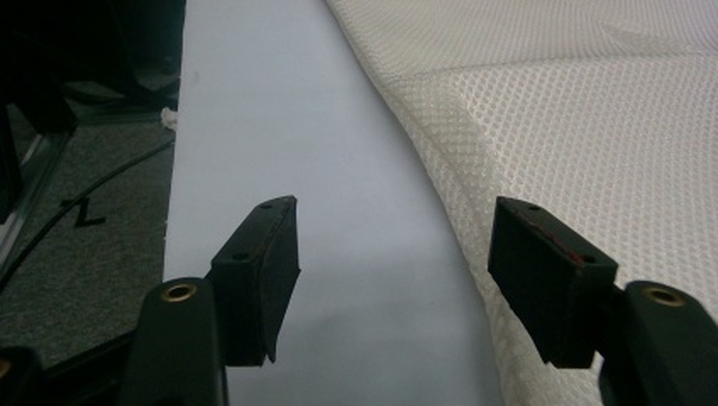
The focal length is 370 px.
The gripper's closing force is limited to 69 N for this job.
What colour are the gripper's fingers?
Black

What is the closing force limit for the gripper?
69 N

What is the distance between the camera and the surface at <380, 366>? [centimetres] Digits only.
11.8

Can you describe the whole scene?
Two dark gripper fingers reach in from the bottom of the view over a smooth, pale tabletop. A cream mesh-textured material covers the right side of the table. Beyond the table's left edge there is a dark grey floor with a black cable running across it.

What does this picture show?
A robot gripper's two open fingers are held above a pale table, with a cream textured mesh fabric lying on the right side.

